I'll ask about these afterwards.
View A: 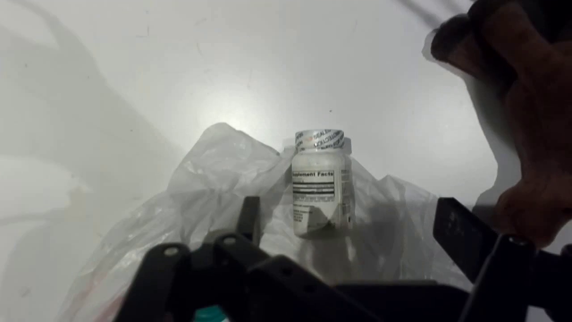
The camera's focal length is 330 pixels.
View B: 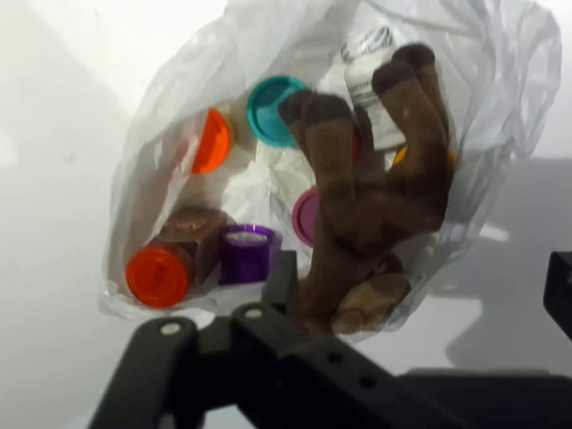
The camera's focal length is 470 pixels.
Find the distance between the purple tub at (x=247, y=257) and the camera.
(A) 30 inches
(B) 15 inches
B
